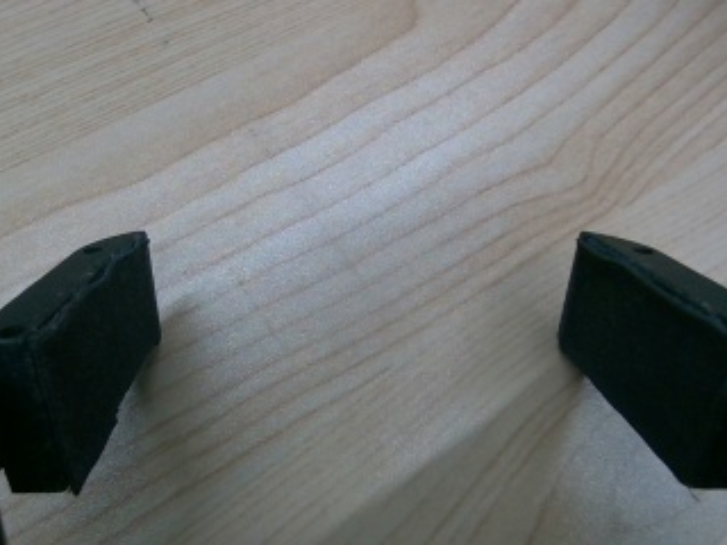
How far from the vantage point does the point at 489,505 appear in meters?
0.093

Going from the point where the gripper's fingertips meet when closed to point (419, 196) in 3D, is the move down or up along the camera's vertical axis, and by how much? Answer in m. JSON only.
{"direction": "up", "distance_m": 0.020}

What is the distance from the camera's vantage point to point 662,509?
95 millimetres

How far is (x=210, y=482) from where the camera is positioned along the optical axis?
0.090 m

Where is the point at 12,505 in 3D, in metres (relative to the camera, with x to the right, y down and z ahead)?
(-0.062, 0.041, 0.082)

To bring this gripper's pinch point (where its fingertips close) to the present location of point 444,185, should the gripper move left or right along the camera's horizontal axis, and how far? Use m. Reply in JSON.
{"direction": "right", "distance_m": 0.018}

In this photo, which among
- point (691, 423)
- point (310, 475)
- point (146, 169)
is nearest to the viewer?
point (691, 423)

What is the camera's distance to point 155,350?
98 mm

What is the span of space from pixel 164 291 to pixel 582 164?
0.341ft

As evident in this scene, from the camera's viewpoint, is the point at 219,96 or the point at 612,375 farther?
the point at 219,96

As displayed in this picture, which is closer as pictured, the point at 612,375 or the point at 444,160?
the point at 612,375

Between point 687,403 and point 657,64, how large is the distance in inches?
4.44

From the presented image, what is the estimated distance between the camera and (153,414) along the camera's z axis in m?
0.094

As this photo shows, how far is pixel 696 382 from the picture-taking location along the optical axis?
6.4cm

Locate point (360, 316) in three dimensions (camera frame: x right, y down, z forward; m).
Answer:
(-0.001, 0.009, 0.105)

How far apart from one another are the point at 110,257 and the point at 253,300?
3.3 centimetres

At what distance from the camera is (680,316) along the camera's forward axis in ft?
0.215

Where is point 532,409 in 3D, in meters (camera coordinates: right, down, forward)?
(0.033, 0.027, 0.100)

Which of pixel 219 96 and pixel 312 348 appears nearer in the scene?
pixel 312 348

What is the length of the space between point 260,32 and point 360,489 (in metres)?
0.119

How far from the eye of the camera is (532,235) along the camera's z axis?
0.382ft

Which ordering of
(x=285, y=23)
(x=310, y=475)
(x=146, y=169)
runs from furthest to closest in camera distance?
(x=285, y=23) > (x=146, y=169) > (x=310, y=475)

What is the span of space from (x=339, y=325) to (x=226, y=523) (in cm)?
4.3

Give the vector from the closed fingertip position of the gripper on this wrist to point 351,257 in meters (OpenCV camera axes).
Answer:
(-0.004, -0.005, -0.002)

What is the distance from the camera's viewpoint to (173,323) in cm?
10.1

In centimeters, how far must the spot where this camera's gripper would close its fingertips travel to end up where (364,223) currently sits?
1.3

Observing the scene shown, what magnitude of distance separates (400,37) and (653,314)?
0.102 m
